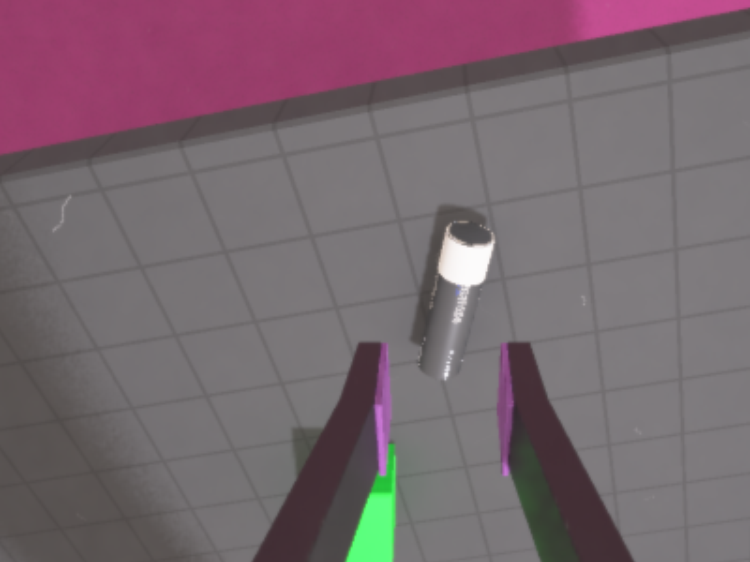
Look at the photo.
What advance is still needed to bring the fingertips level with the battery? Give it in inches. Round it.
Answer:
4 inches in the pointing direction.
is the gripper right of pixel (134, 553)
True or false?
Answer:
true
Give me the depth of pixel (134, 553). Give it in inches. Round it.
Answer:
14 inches from the camera.
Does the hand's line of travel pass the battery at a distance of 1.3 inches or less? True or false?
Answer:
false
